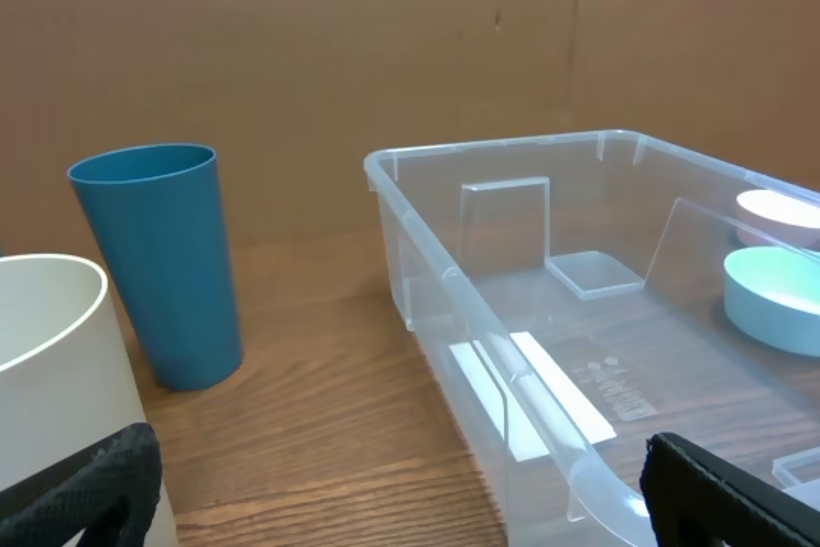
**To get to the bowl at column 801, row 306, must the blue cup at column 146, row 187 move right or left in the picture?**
right

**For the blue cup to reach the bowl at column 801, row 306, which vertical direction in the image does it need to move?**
down

